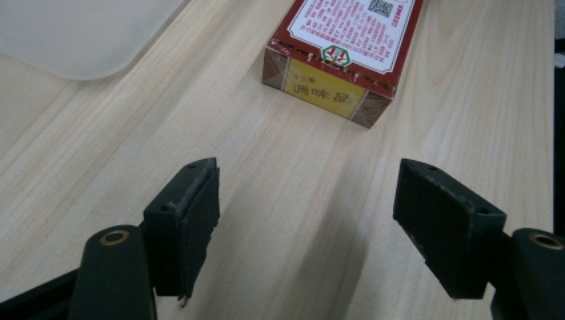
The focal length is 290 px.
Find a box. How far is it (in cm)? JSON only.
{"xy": [336, 50], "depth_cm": 12.9}
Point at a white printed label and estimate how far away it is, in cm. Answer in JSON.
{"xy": [357, 26], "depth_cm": 13.7}
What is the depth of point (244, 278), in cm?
10.9
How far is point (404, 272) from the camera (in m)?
0.12
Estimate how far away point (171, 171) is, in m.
0.12
